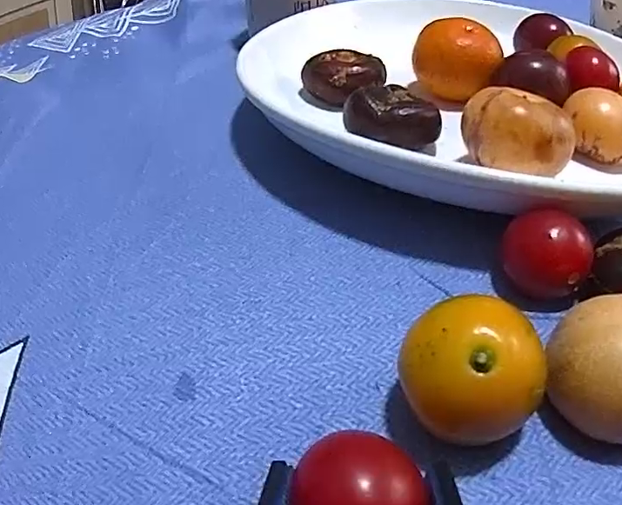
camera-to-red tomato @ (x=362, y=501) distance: 9.3 cm
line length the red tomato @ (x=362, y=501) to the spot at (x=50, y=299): 14.4 cm
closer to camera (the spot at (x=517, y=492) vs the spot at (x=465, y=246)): the spot at (x=517, y=492)
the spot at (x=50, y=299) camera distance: 18.4 cm
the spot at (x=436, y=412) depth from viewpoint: 11.2 cm
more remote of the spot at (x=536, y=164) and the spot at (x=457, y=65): the spot at (x=457, y=65)
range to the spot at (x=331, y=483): 9.7 cm
